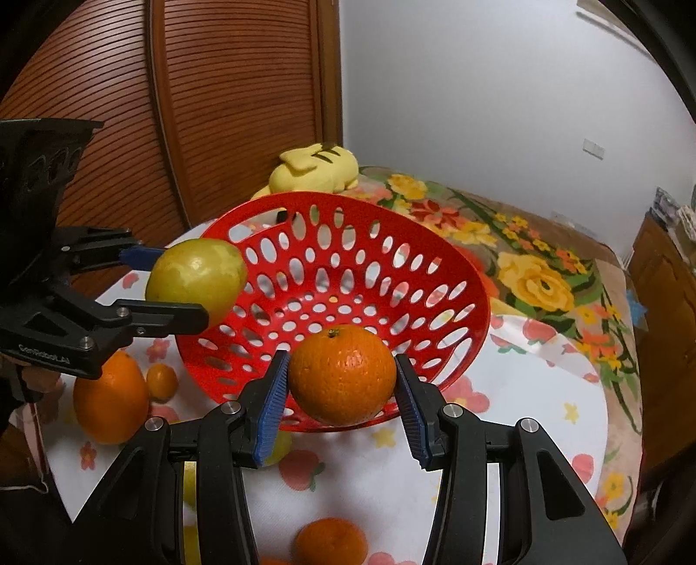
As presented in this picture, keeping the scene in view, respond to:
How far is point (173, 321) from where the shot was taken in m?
0.118

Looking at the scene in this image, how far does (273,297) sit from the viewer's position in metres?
0.275

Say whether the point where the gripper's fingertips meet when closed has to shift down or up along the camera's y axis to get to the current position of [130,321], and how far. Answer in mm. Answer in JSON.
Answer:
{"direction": "up", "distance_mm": 20}

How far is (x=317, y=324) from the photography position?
0.273 meters

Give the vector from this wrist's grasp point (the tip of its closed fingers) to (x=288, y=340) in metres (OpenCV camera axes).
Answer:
(-0.053, 0.016, 0.126)

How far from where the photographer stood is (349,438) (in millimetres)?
189

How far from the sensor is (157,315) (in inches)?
4.39

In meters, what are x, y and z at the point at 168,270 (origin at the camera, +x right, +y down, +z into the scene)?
(-0.095, -0.009, 0.125)

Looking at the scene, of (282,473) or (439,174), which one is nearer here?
(282,473)

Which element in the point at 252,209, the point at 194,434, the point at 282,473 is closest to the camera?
the point at 194,434

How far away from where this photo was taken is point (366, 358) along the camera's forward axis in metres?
0.096

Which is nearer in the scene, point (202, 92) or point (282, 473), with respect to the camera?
point (282, 473)

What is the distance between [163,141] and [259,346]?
2.470 ft

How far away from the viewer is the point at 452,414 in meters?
0.072

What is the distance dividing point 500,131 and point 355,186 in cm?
119.5

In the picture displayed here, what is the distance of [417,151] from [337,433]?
2.062m

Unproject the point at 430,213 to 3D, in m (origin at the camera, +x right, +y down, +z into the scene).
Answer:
(0.355, -0.297, 1.002)

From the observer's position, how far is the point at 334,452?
18.0 cm

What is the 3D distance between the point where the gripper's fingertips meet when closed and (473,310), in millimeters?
101

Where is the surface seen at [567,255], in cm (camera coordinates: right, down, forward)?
(91.5, -13.0, 79.4)

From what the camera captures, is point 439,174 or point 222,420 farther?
point 439,174

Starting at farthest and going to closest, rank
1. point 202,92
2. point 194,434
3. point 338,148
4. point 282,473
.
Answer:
point 338,148, point 202,92, point 282,473, point 194,434

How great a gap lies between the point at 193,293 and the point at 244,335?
11.5 cm

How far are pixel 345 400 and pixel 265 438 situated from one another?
0.032 meters

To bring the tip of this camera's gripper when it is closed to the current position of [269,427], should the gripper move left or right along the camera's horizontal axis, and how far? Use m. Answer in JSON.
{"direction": "left", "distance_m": 0.025}

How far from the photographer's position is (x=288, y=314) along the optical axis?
0.912 feet

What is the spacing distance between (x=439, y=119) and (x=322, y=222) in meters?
1.826
